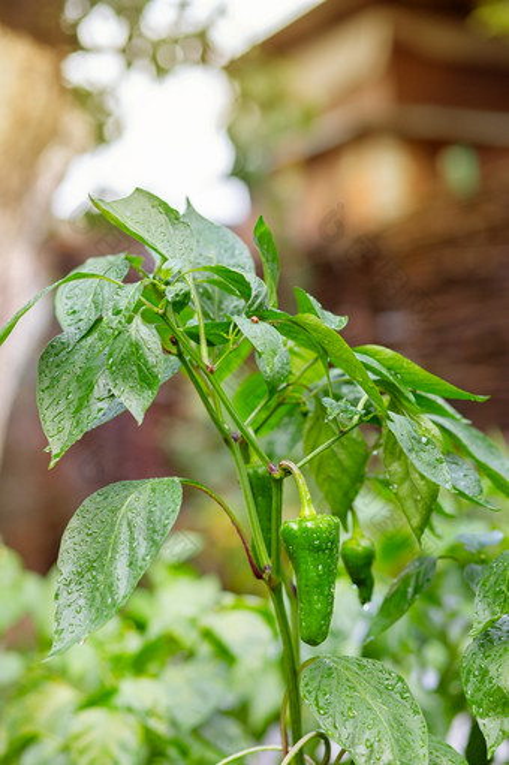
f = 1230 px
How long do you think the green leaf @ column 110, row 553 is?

The real-world length of the green leaf @ column 110, row 553 comes to approximately 9 cm.

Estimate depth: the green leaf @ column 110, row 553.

The green leaf @ column 110, row 553 has a depth from the camera of 55 cm.

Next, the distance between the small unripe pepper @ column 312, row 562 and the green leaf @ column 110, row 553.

The estimated distance from the green leaf @ column 110, row 553 to the small unripe pepper @ column 312, row 562 is 9 cm.

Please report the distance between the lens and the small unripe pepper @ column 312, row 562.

The distance from the camera to the small unripe pepper @ column 312, row 562 is 57 cm.

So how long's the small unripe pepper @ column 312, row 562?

Based on the photo, the length of the small unripe pepper @ column 312, row 562 is estimated at 8 cm.

